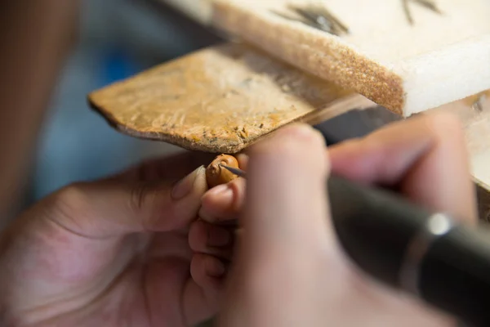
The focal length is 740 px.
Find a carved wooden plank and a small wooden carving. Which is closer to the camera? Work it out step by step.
Carved wooden plank: pixel (219, 100), depth ≈ 30.4 cm
Small wooden carving: pixel (220, 171), depth ≈ 27.2 cm
Comparison: 27.2 < 30.4
Closer: small wooden carving
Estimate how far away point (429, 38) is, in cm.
29.9
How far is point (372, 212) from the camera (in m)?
0.212
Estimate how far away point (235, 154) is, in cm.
27.8
